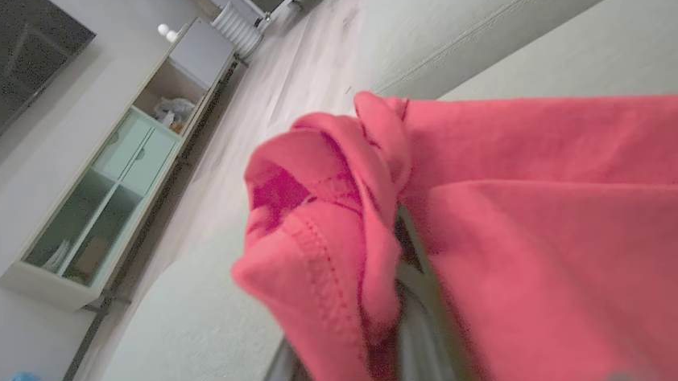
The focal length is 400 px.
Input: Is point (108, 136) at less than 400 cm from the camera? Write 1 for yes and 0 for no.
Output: 1
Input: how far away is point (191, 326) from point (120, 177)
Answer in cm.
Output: 195.1 cm
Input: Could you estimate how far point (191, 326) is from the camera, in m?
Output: 0.419 m
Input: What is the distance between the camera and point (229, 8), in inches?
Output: 123.2 in
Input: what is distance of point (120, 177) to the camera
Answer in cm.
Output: 210.3 cm
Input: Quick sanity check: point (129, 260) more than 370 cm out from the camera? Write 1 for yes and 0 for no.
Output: 0
